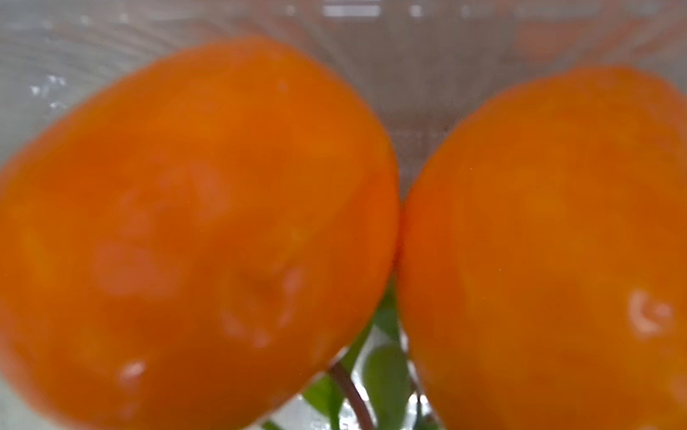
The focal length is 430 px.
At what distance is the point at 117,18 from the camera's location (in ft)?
0.393

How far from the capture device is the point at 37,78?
128mm

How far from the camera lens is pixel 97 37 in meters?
0.122

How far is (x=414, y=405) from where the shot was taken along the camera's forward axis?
0.367ft
